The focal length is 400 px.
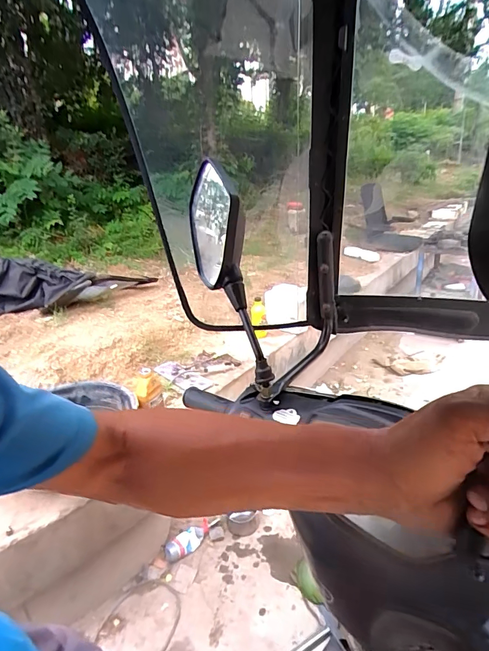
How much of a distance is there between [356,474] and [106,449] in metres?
0.213

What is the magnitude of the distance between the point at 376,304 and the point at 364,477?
1.399ft

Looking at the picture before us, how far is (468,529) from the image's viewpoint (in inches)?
9.29

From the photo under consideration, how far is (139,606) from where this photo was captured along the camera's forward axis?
130.6cm

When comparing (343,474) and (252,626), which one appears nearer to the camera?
(343,474)

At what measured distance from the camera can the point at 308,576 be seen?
58.6 centimetres

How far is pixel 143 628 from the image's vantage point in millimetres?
1243

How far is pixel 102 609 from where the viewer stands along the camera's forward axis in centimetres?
128.2

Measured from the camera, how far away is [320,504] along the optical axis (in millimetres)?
290

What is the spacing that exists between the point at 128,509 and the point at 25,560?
29.5 cm

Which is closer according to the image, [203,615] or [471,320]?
[471,320]

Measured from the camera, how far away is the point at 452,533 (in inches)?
9.64

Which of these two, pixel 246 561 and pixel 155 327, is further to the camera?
pixel 155 327

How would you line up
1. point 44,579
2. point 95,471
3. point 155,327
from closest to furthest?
point 95,471 → point 44,579 → point 155,327

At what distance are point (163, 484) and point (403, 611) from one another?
0.212 meters

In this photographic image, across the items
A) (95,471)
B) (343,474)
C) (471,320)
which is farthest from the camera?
(471,320)

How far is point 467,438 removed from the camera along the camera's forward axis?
21.8 cm

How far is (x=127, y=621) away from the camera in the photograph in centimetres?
125.9

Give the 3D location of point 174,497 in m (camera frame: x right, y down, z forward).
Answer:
(-0.059, 0.144, 0.332)

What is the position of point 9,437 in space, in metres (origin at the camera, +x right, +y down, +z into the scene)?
(-0.165, 0.079, 0.279)

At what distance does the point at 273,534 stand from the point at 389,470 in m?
1.484

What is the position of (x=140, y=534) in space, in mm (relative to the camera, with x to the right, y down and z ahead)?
(-399, 801, 1524)

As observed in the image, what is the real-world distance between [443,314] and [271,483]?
470 millimetres
